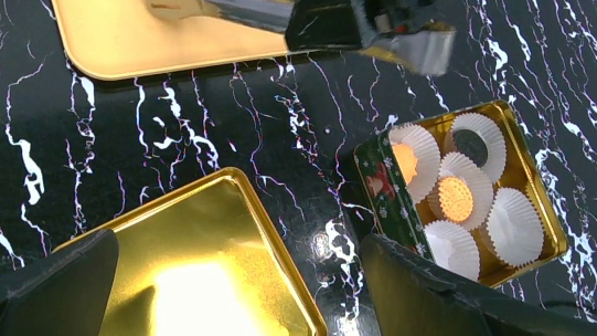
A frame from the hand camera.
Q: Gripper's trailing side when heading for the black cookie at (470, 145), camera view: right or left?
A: left
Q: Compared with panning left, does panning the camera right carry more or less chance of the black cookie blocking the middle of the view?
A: more
